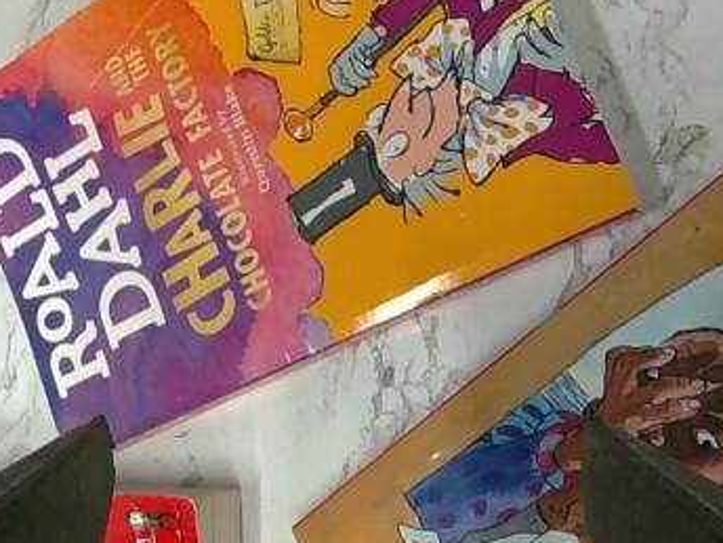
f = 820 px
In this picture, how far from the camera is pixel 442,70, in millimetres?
Roughly 213 mm.
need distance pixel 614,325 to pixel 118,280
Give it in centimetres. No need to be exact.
Roughly 15 cm.
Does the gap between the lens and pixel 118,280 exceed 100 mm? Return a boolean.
True
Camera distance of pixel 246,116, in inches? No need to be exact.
Roughly 9 in.
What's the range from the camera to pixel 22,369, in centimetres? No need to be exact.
Roughly 30 cm.
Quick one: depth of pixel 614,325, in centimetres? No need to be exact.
Roughly 20 cm.
